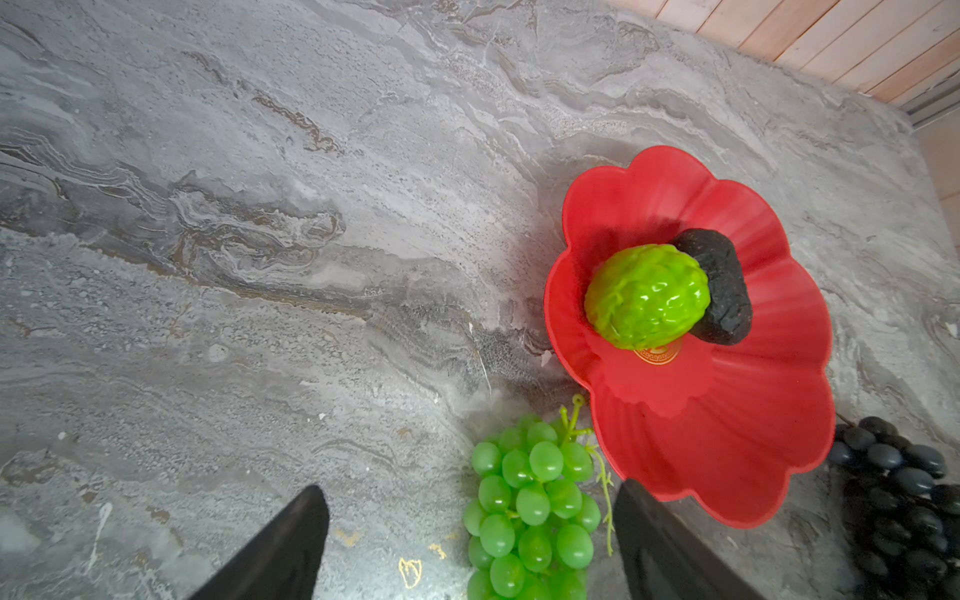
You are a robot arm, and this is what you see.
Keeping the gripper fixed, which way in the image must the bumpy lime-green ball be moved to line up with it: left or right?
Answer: left
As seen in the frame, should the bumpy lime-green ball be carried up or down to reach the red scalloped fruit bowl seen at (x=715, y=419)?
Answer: down
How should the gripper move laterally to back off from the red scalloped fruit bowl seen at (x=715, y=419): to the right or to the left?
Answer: left
